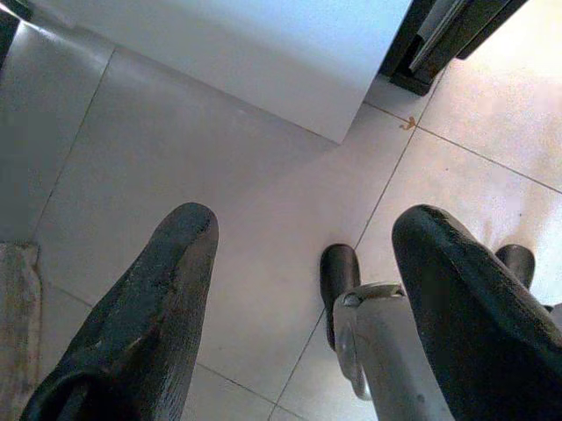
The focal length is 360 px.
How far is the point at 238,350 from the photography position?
0.65 m

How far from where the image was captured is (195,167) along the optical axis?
65.6cm

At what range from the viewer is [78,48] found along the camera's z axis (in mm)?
676

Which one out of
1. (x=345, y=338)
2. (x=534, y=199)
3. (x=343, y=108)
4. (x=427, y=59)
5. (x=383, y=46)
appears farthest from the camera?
(x=534, y=199)

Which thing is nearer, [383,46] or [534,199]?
[383,46]

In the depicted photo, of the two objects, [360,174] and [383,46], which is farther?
[360,174]

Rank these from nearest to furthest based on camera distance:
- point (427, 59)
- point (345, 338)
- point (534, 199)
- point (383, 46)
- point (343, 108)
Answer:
point (383, 46), point (345, 338), point (343, 108), point (427, 59), point (534, 199)

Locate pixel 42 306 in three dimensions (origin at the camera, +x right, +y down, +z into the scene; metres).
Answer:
(-0.465, 0.189, 0.689)

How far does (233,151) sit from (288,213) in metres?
0.15

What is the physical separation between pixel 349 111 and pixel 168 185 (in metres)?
0.39

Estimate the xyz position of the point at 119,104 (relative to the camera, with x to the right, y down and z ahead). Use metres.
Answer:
(-0.307, -0.196, 0.671)

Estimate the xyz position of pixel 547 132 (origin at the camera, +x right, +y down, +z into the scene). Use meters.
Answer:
(0.449, -0.131, 0.606)

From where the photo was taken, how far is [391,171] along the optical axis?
2.055 feet

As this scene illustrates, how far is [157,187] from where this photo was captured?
66.5cm

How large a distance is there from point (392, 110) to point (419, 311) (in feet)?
1.94

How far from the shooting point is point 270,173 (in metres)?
0.64

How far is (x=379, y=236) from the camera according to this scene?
628 mm

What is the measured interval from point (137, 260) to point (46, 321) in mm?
780

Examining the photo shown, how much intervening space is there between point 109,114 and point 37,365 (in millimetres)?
504

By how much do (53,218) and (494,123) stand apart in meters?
0.83

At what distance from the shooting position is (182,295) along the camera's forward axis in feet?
0.22

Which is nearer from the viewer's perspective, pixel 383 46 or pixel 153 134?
pixel 383 46

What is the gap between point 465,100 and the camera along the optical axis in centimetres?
61.7
